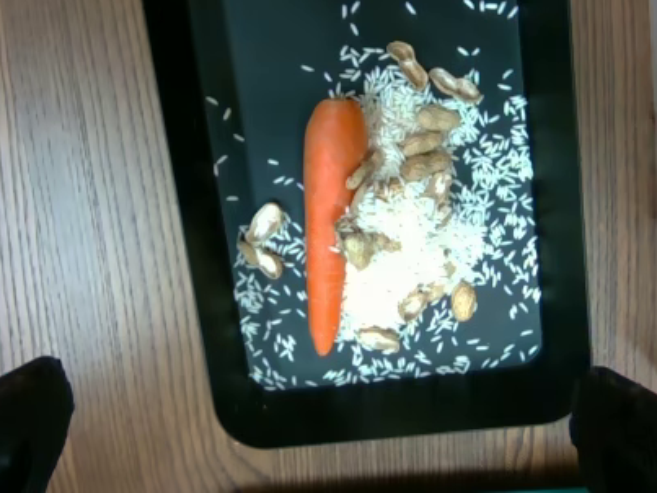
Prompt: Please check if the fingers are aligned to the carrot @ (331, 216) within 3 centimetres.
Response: no

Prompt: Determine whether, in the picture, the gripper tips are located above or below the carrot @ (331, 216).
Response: below

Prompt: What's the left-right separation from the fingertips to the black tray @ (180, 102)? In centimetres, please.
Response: 7.4 to the left

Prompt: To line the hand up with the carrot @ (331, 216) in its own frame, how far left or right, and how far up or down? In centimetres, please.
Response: 0.5 to the right, 5.0 down

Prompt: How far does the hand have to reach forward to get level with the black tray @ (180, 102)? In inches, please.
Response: 7.8

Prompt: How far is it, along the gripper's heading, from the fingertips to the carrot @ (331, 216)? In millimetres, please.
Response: 161

